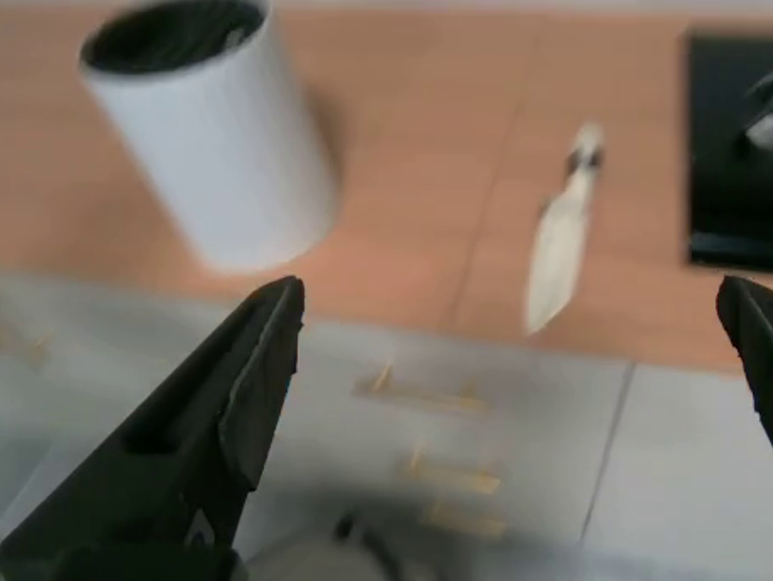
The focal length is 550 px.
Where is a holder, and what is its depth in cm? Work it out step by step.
Pixel: (212, 138)
Edges: (140, 167), (303, 92)
Size in the image = sqrt((303 - 140)**2 + (167 - 92)**2) = 179 px
Real size ~ 14.6 cm
Depth = focal length * real size / size in the image = 550 * 14.6 / 179 = 44.9 cm
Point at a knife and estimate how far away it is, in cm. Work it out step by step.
Pixel: (560, 254)
Edges: (538, 224), (586, 234)
Size in the image = sqrt((586 - 538)**2 + (234 - 224)**2) = 49 px
Real size ~ 4.3 cm
Depth = focal length * real size / size in the image = 550 * 4.3 / 49 = 48.3 cm
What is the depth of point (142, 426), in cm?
8.3
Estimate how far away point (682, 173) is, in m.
0.515
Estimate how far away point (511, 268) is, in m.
0.472
